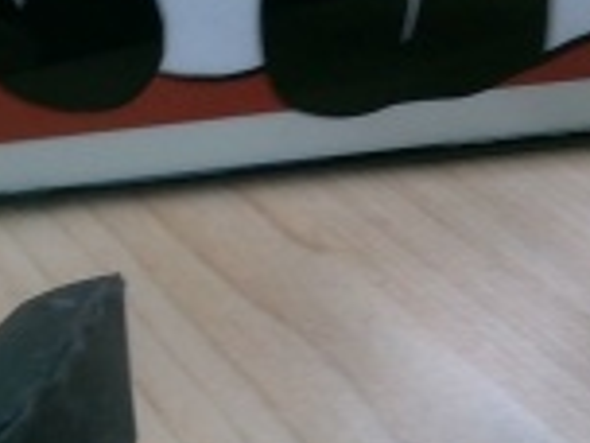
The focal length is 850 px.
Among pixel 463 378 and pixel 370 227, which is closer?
pixel 463 378

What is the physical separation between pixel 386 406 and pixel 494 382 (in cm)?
1.9

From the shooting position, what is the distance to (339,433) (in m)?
0.142

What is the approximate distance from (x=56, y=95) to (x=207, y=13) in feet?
0.110

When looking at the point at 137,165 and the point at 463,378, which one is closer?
the point at 463,378

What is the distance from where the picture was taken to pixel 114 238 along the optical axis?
0.572ft

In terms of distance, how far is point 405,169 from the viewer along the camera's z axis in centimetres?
17.1

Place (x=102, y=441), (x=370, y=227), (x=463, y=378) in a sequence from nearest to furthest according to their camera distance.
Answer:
(x=102, y=441)
(x=463, y=378)
(x=370, y=227)

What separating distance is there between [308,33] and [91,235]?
0.203 feet

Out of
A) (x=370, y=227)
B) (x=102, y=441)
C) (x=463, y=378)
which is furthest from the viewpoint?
(x=370, y=227)

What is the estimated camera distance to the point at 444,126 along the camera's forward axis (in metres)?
0.162

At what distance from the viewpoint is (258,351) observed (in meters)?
0.154

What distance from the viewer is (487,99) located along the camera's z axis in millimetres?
158

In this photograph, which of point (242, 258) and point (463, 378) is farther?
point (242, 258)

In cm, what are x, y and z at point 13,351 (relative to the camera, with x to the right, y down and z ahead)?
(-2.6, 1.2, 8.1)

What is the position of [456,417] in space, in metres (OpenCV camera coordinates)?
(0.027, 0.033, 0.140)

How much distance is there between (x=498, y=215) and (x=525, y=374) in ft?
0.110

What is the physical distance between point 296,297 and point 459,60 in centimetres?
5.3

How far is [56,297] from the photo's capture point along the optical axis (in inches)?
3.68

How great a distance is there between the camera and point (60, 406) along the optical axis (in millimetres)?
77

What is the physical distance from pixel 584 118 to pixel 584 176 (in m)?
0.011

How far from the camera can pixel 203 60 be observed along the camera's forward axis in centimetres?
15.6

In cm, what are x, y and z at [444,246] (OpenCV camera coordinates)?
(2.9, 0.5, 15.9)
